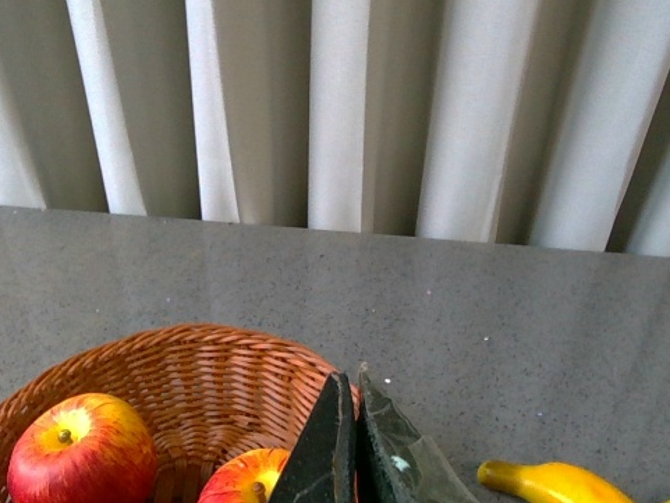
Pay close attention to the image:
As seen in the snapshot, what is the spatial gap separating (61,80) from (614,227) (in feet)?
2.176

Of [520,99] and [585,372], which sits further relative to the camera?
[520,99]

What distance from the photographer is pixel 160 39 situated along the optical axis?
58.2cm

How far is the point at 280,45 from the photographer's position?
0.571m

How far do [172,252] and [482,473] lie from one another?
39.7 centimetres

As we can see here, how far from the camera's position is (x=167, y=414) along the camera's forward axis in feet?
1.225

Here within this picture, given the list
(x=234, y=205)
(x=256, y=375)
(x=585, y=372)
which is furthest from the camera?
(x=234, y=205)

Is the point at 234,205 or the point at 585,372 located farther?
the point at 234,205

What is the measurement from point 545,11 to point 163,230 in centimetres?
45.8

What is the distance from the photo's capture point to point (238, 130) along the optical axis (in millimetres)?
587

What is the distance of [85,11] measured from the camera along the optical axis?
0.531 meters

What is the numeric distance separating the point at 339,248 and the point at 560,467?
13.49 inches

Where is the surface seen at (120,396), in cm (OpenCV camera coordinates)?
(-14.4, 9.7, 35.9)

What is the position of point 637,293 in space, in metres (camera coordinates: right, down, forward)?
(0.304, 0.043, 0.576)

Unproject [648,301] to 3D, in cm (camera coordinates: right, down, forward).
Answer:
(30.8, 5.0, 56.5)

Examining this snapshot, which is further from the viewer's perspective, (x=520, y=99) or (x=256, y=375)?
(x=520, y=99)

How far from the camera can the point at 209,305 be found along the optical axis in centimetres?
52.2

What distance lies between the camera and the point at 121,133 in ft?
1.986

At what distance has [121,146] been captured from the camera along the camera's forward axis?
2.024 ft

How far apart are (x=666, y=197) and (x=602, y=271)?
4.03 inches

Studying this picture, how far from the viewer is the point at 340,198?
0.635 meters

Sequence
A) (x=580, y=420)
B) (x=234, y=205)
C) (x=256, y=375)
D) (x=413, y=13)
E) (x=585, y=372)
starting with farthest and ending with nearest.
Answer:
(x=234, y=205) > (x=413, y=13) > (x=585, y=372) > (x=580, y=420) > (x=256, y=375)

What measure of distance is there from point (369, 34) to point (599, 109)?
23.8cm
